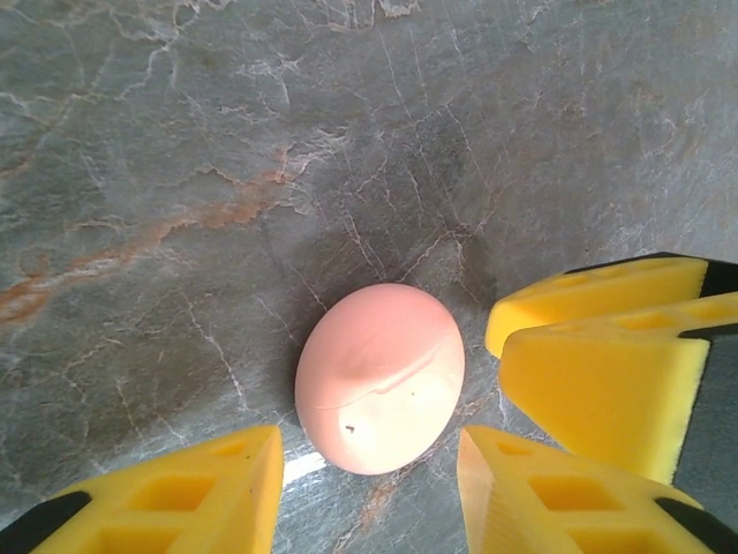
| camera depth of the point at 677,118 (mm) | 227 |
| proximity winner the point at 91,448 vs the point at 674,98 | point at 91,448 |
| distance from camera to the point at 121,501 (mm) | 61 |
